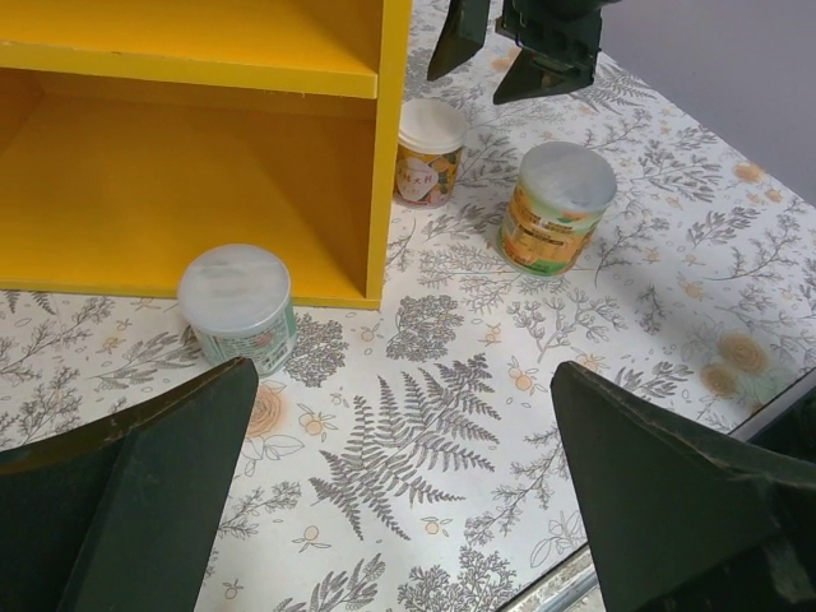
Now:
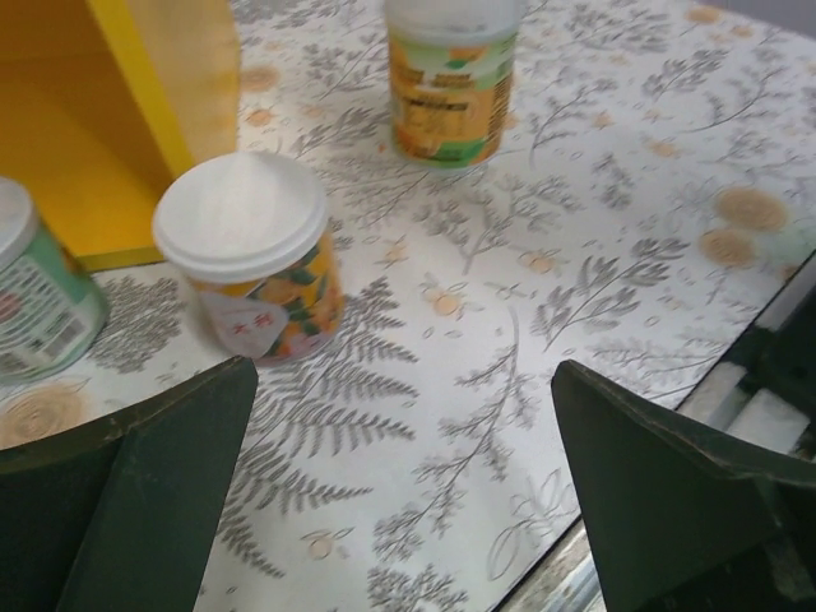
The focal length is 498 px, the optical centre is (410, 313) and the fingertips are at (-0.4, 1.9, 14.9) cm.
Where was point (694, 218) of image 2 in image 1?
[701, 352]
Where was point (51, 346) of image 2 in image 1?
[271, 362]
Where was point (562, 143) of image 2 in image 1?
[620, 269]
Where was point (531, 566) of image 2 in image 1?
[555, 564]
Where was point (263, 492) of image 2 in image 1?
[398, 486]
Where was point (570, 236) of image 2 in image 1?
[613, 348]
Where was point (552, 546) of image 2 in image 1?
[570, 555]
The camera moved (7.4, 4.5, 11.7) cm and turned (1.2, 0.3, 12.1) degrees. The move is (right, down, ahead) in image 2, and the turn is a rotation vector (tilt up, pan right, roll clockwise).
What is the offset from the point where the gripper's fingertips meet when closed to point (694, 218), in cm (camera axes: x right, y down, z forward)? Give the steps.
In image 1: (701, 352)
Lens distortion: small
Corrected for the turn = (701, 352) rotated by (-1.2, -0.3, -12.1) degrees = (700, 301)
Disparity in y = 301 - 218 = 83 px
Pixels from centre = 301 - 313 = -12 px
Depth = (focal length × move down - pixels from centre × move ahead) / disparity = (498 × 4.5 - (-12) × 11.7) / 83 = (2241 - (-140.4)) / 83 = 2381.4 / 83 = 28.7 cm
Right of the camera = (x - centre x) × depth / focal length = (694 - 410) × 28.7 / 498 = 16.4 cm
Down from the camera = (y - centre y) × depth / focal length = (218 - 313) × 28.7 / 498 = -5.5 cm
From the fingertips = (right, down, depth) - fingertips = (16.4, -5.5, 28.7) - (-0.4, 1.9, 14.9) = (16.8, -7.4, 13.8) cm
Between the fingers? no
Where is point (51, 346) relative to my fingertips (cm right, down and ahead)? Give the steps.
In image 1: (271, 362)
Lens distortion: small
Corrected for the turn = (271, 362) rotated by (-1.2, -0.3, -12.1) degrees = (282, 401)
Disparity in x = 282 - 51 = 231 px
Pixels from centre = 282 - 410 = -128 px
Depth = (focal length × move right - pixels from centre × move ahead) / disparity = (498 × 7.4 - (-128) × 11.7) / 231 = (3685.2 - (-1497.6)) / 231 = 5182.8 / 231 = 22.4 cm
Right of the camera ≈ -16.4 cm
Down from the camera ≈ 1.5 cm
From the fingertips = (right, down, depth) - fingertips = (-16.4, 1.5, 22.4) - (-0.4, 1.9, 14.9) = (-16.0, -0.4, 7.5) cm
Between the fingers? no
